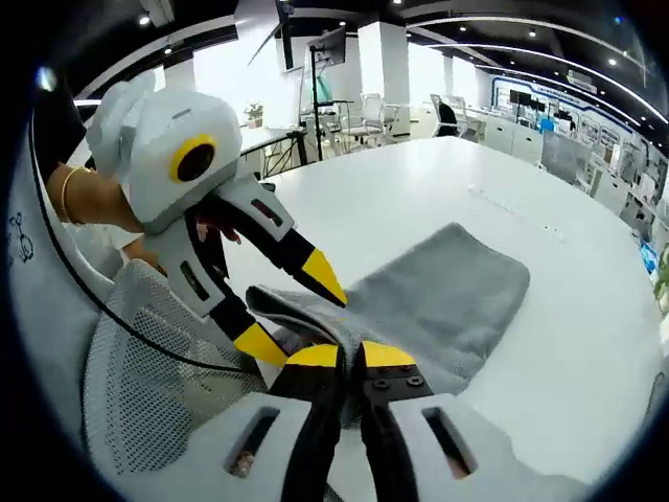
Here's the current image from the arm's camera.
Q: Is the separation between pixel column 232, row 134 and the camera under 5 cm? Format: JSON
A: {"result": false}
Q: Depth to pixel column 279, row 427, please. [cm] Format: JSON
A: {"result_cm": 4.3}
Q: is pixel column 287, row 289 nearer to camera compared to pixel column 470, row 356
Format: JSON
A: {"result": false}
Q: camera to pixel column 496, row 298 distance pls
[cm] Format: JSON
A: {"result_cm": 22.7}
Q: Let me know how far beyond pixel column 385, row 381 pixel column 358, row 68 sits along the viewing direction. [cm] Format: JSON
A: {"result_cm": 372.3}
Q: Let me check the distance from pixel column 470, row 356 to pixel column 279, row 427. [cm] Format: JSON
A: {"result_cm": 21.4}
